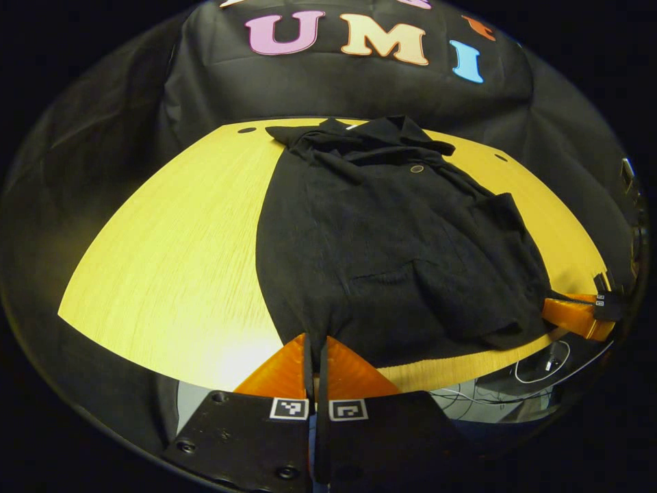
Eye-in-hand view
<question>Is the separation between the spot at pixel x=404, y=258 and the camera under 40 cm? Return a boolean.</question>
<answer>true</answer>
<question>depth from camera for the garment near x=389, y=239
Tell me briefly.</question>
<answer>Around 19.6 cm.</answer>
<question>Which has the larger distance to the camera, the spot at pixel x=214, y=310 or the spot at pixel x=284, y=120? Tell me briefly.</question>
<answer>Probably the spot at pixel x=284, y=120.</answer>
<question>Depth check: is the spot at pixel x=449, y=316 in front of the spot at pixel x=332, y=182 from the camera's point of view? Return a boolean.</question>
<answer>true</answer>
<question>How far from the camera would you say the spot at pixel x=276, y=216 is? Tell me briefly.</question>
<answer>Maybe 22.1 cm.</answer>
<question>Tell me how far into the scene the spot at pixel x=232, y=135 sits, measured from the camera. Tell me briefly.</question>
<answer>That's 46.2 cm.</answer>
